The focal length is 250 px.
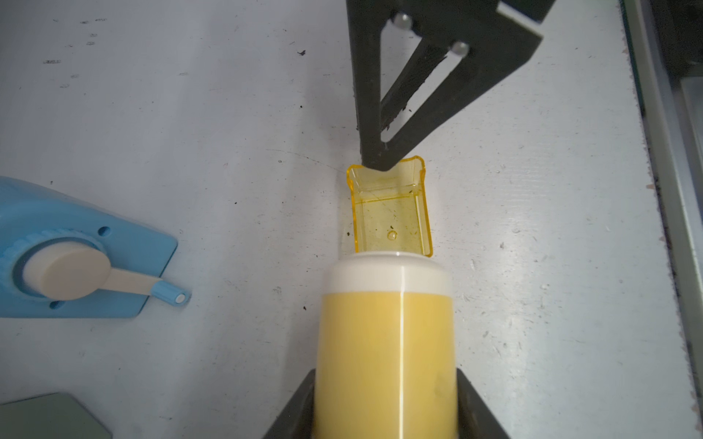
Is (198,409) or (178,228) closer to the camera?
(198,409)

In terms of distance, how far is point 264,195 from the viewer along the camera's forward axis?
7.49 inches

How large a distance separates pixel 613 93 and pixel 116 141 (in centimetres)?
41.1

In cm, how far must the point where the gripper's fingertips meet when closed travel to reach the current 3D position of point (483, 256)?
10.6

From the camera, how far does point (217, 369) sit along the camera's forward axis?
16.0 centimetres

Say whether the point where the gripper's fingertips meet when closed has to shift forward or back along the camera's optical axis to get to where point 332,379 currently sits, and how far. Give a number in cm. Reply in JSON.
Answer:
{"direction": "back", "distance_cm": 2.4}

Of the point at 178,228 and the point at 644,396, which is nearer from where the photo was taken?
the point at 644,396

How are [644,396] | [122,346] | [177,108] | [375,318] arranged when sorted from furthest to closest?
[177,108] > [122,346] > [644,396] > [375,318]

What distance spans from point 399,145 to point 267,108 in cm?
14.4

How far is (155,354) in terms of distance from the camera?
6.58 inches

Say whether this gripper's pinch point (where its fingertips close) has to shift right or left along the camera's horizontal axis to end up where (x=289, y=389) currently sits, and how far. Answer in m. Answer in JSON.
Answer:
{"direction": "left", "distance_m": 0.052}

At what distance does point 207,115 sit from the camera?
217 millimetres

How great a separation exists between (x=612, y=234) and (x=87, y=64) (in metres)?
0.478

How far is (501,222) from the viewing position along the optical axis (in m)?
0.167

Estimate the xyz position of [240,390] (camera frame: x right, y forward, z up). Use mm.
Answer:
(-84, 156, -91)

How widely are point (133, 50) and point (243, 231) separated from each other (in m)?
0.233

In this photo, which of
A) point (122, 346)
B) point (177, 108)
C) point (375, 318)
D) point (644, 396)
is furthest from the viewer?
point (177, 108)

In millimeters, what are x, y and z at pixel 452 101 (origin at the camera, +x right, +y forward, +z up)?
(34, 106, 54)

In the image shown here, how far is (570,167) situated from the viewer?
0.568 ft

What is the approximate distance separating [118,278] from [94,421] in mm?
91

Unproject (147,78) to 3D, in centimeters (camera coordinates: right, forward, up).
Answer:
(-21.6, 23.6, 14.2)

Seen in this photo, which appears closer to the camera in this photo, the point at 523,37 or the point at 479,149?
the point at 523,37

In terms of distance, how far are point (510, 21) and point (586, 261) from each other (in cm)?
14.3

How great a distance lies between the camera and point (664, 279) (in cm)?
15.0

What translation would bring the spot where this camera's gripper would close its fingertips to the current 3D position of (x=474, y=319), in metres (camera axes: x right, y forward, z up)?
(0.062, 0.058, 0.002)

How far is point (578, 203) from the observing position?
166 mm

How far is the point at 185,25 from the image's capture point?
0.816ft
